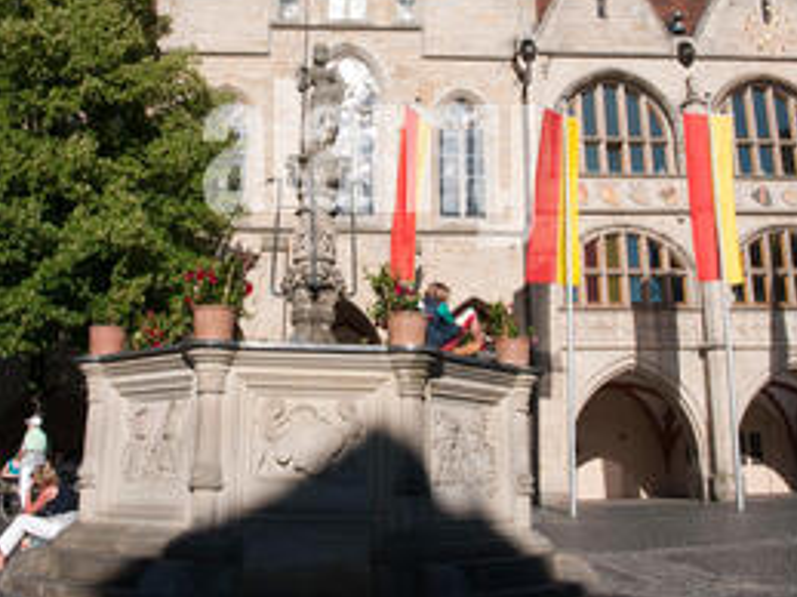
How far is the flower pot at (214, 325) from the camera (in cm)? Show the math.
Endpoints: (192, 323), (236, 324)
Physical size: about 34.8 cm
Apparent size = sqrt((236 - 192)^2 + (324 - 323)^2) = 44 px
Focal length: about 870 px
Distance = focal length * physical size / apparent size = 870 * 34.8 / 44 = 688.1 cm
